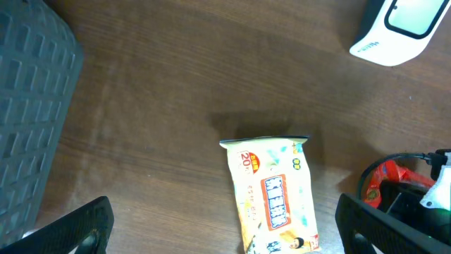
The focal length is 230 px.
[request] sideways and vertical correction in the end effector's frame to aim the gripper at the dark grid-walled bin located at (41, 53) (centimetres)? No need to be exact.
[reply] To center the dark grid-walled bin located at (41, 53) on the tool axis, the gripper moves 19 cm to the left and 4 cm up.
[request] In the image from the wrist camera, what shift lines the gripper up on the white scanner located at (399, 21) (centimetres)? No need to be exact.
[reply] 25 cm to the right and 7 cm up in the tool frame.
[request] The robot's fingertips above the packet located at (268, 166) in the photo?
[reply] No.
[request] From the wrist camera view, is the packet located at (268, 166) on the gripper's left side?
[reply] No.
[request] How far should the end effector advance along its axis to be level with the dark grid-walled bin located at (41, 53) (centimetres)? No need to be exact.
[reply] Around 18 cm forward.
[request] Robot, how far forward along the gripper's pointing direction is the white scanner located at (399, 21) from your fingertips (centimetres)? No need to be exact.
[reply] Around 29 cm to go.
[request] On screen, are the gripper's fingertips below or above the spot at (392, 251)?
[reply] The gripper's fingertips appear above the spot at (392, 251) in the photo.
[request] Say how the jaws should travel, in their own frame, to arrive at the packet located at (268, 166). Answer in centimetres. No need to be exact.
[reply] In the gripper's frame, the offset from the fingertips to the packet located at (268, 166) is 6 cm to the right, 13 cm down and 21 cm forward.
